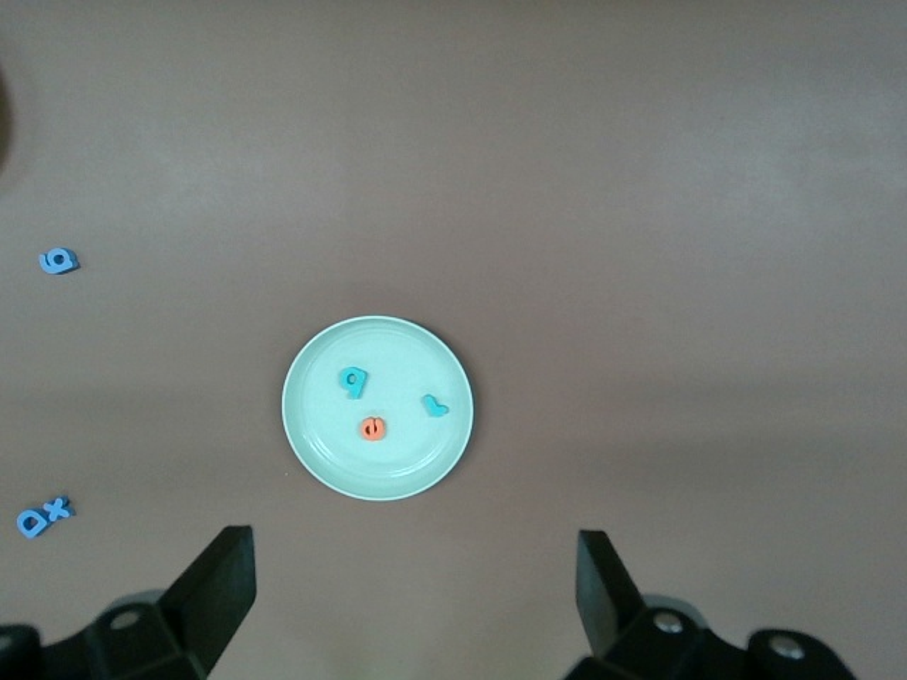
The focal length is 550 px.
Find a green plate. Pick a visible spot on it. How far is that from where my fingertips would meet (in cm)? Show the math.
Where the fingertips would meet: at (420, 541), depth ~ 16.4 cm
Green plate: at (404, 463), depth ~ 59.8 cm
Forward = object depth - fingertip depth = 59.8 - 16.4 = 43.4 cm
Right of the fingertips ~ -4.6 cm
Down from the fingertips ~ 7.3 cm
Distance = sqrt(forward**2 + right**2 + down**2) = sqrt(43.4**2 + (-4.6)**2 + 7.3**2) = 44.2 cm
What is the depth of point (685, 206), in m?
0.55
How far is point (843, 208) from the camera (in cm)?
55.0
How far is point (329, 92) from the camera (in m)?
0.54
